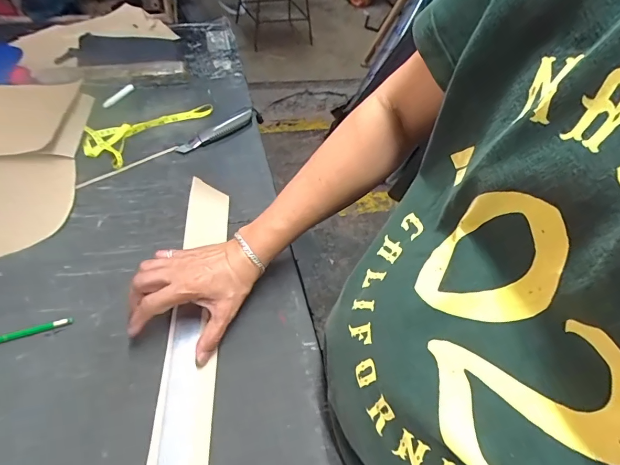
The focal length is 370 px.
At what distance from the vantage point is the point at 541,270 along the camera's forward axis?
0.199m

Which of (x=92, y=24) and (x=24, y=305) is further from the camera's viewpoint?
(x=92, y=24)

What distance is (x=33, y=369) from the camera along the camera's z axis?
416 mm

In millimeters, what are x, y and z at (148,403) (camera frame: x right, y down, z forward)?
(-177, 187, 408)

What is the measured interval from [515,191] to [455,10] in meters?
0.158

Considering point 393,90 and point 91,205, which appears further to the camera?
point 91,205

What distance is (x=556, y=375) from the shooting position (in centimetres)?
18.9

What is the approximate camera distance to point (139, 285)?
0.417 m

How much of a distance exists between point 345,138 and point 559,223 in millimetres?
271

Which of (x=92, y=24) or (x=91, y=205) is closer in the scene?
(x=91, y=205)

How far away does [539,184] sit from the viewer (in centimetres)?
18.7

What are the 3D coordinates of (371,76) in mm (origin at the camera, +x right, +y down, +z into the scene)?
(330, -839, 2013)

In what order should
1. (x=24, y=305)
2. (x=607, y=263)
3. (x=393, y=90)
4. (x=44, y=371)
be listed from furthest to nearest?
(x=24, y=305) → (x=44, y=371) → (x=393, y=90) → (x=607, y=263)

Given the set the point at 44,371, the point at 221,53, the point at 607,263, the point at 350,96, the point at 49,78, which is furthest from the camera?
the point at 350,96

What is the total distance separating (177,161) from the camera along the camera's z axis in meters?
0.650

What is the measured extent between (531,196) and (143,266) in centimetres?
40.1

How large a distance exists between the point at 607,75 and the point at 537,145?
40 mm

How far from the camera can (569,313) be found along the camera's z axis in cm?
18.2

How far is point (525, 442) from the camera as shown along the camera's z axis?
0.195 metres

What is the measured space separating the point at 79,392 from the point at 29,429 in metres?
0.051

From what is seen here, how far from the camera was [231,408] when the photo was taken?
0.406 metres

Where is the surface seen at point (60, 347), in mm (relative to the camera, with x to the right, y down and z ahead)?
(-291, 134, 436)

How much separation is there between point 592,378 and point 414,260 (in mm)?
134
